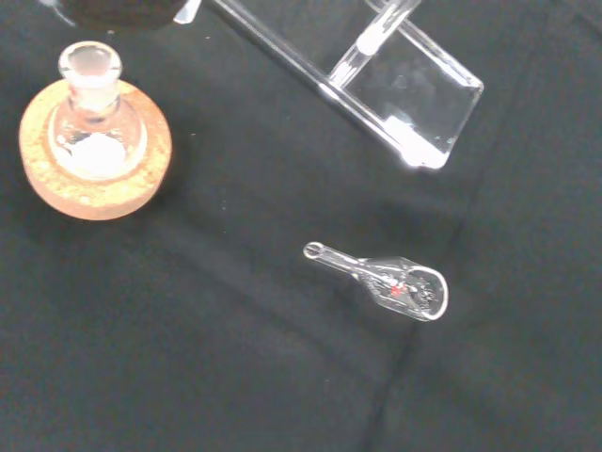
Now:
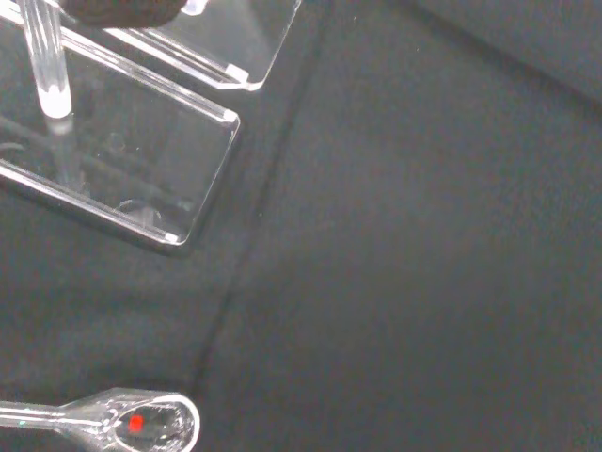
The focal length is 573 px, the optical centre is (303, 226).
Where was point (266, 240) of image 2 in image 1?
[491, 182]
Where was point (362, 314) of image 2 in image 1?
[553, 256]
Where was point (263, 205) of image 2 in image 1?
[491, 156]
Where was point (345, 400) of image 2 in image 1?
[537, 317]
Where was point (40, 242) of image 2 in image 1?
[346, 141]
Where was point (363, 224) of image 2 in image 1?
[558, 189]
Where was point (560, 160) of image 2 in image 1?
out of view
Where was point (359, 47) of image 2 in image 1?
[563, 56]
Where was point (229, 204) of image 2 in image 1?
[467, 148]
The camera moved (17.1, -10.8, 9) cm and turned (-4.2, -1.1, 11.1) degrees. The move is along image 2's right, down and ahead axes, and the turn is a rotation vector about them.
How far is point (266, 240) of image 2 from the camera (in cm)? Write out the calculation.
In image 1: (491, 182)
Lens distortion: small
Without the rotation = (491, 182) rotated by (4.2, 1.1, -11.1) degrees = (489, 102)
Parallax in x = 489 − 266 = 223 px
Pixels from centre = 489 − 303 = 186 px
Depth = (focal length × move right − pixels from centre × move ahead) ÷ parallax = (573 × 17.1 − 186 × 9) ÷ 223 = (9798.3 − 1674) ÷ 223 = 8124.3 ÷ 223 = 36.4 cm
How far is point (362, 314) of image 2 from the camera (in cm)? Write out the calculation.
In image 1: (553, 256)
Lens distortion: small
Without the rotation = (553, 256) rotated by (4.2, 1.1, -11.1) degrees = (564, 164)
Parallax in x = 564 − 362 = 202 px
Pixels from centre = 564 − 303 = 261 px
Depth = (focal length × move right − pixels from centre × move ahead) ÷ parallax = (573 × 17.1 − 261 × 9) ÷ 202 = (9798.3 − 2349) ÷ 202 = 7449.3 ÷ 202 = 36.9 cm
